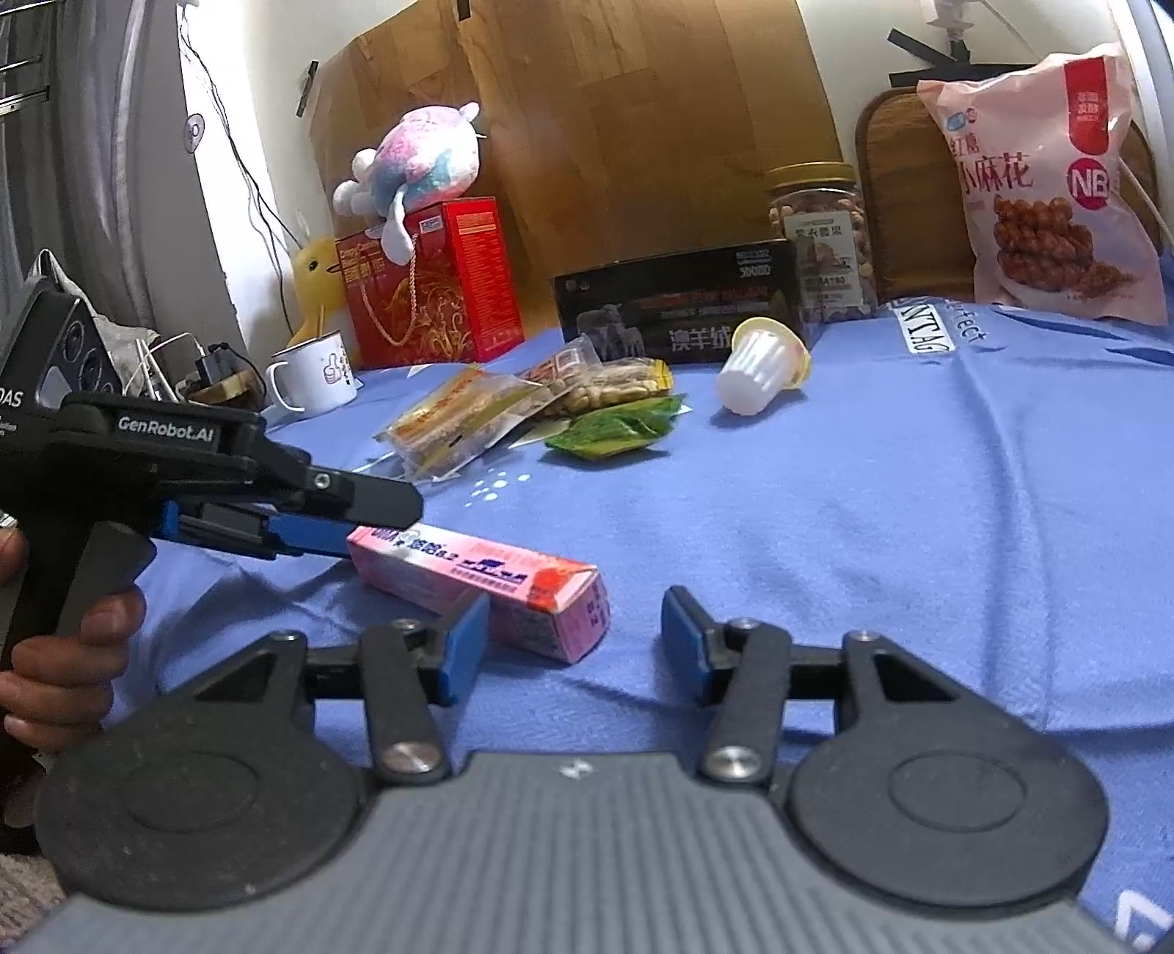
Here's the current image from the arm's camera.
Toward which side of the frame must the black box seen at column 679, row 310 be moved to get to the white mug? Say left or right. Left
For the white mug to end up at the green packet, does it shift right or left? Right
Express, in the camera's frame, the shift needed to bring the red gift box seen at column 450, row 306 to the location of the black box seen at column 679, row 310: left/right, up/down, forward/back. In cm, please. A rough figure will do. Right 22 cm / down 7 cm / back 21 cm
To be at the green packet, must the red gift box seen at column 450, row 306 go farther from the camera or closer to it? Closer
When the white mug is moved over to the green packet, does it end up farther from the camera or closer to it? Closer
